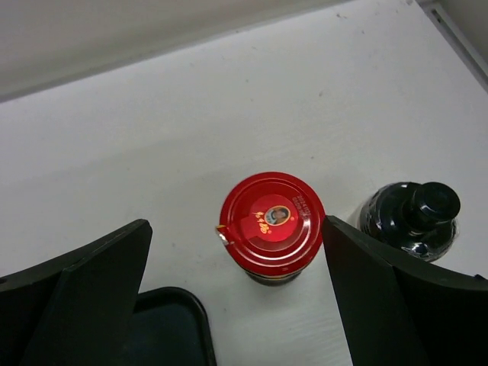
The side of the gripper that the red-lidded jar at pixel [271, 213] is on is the right.
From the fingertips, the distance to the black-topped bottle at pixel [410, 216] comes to 11.3 cm.
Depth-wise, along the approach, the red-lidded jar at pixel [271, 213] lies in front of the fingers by 2.4 cm.
